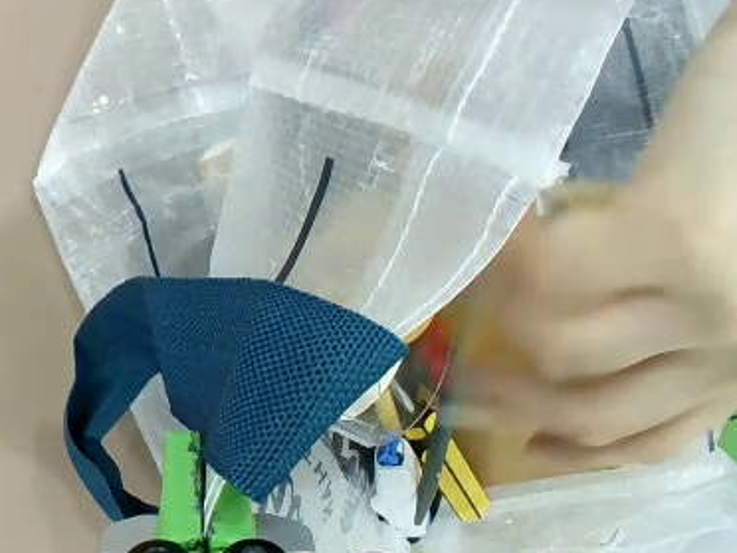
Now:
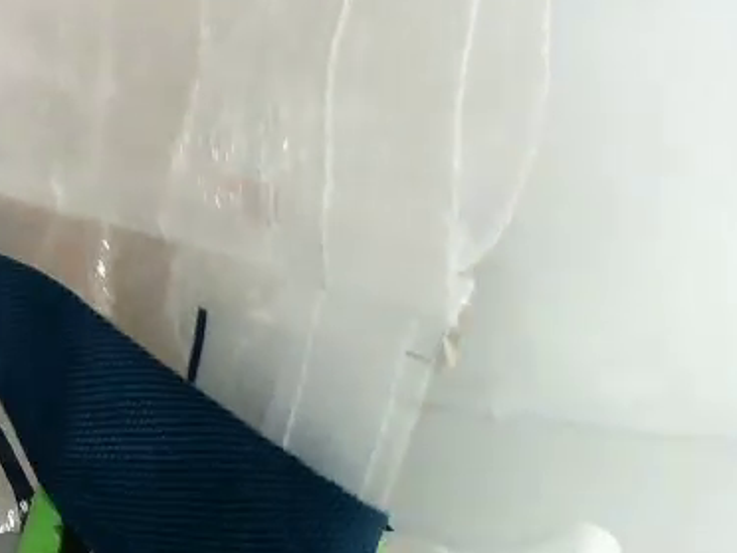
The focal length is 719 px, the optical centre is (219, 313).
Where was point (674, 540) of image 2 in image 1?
out of view
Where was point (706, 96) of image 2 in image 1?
out of view
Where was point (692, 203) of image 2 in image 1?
out of view
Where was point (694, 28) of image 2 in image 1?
out of view
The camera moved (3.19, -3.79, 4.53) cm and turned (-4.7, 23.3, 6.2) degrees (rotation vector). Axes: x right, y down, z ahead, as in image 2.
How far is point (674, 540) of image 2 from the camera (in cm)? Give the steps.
Match in image 1: out of view, so can't triangulate
Depth by eye: about 78.9 cm
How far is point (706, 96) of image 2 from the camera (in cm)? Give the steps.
Match in image 1: out of view, so can't triangulate
Depth by eye: about 74.1 cm
